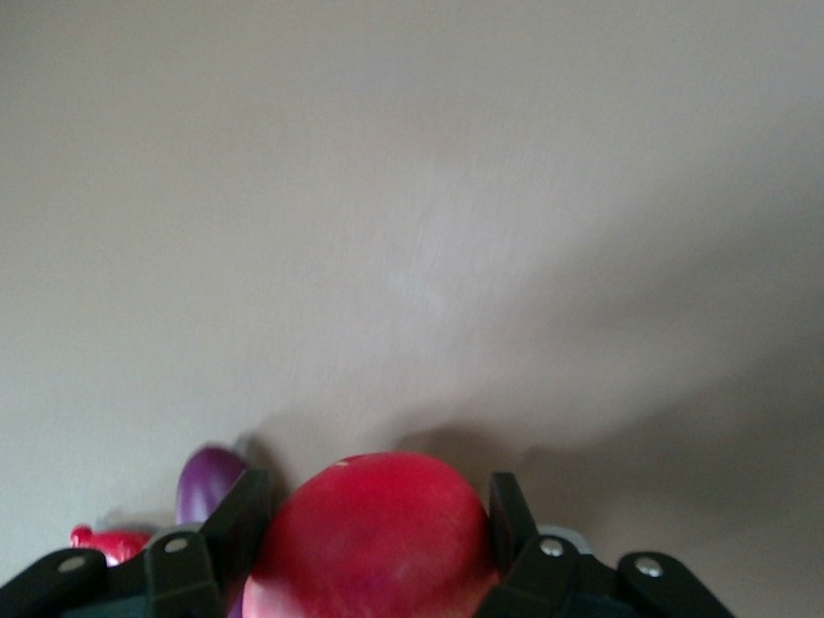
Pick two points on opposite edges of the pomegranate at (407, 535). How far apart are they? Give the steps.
Real size ≈ 6.1 cm
Opposite edges: (265, 535), (488, 535)
Size in the image = 488 - 265 = 223 px
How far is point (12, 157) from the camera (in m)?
0.257
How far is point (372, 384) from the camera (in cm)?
19.6
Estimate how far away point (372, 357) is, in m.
0.195
